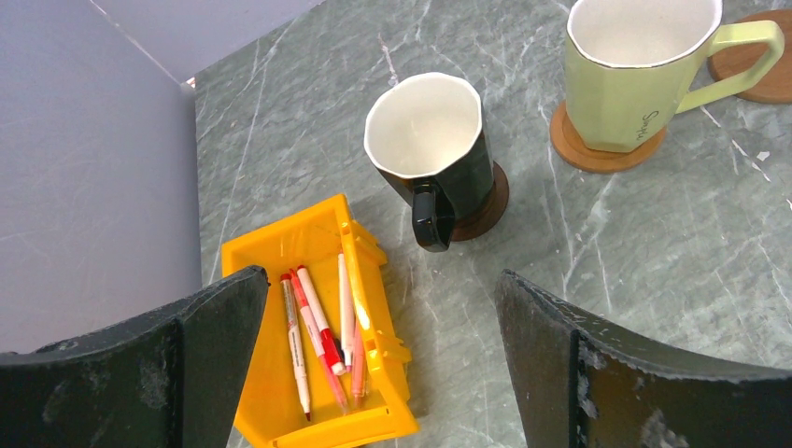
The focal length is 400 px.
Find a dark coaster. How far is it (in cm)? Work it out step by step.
Location: (471, 228)
Endpoints: (465, 240), (506, 177)
Size in pixels = sqrt((506 - 465)^2 + (240 - 177)^2) = 75 px
Real size: about 6.8 cm
Depth = focal length * real size / size in pixels = 400 * 6.8 / 75 = 36.3 cm
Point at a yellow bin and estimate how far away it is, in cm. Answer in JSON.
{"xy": [304, 240], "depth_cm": 35.4}
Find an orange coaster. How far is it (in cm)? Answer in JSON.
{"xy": [603, 162], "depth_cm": 33.1}
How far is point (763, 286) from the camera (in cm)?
26.9
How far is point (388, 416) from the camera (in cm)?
27.2
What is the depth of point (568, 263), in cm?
31.8
